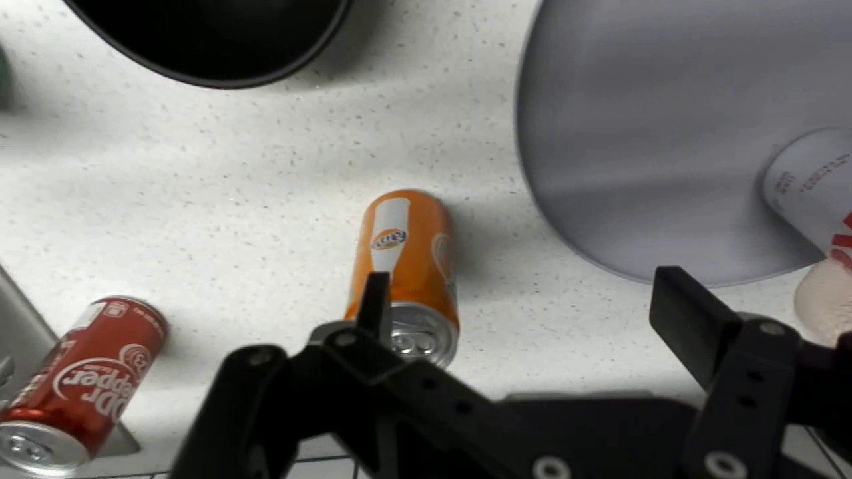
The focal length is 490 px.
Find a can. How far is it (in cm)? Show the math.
Position in the image: (60, 418)
Edges: (46, 358), (119, 418)
Size in pixels = √((119 - 46)² + (418 - 358)²) = 94 px
Actual size ≈ 5.7 cm
Distance from the camera = focal length × actual size / size in pixels = 490 × 5.7 / 94 = 29.7 cm
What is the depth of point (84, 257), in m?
0.328
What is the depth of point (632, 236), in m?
0.314
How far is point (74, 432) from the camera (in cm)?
27.3
